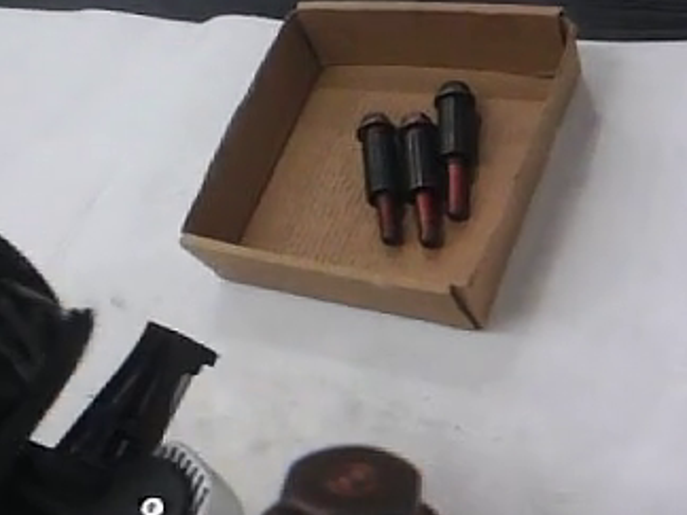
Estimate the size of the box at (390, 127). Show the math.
Actual size ≈ 16.0 cm
Edges: (325, 300), (438, 3)
Size in the image = sqrt((438 - 325)^2 + (300 - 3)^2) = 318 px
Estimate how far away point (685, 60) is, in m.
0.496
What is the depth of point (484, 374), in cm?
46.0
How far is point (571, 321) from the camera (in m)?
0.456
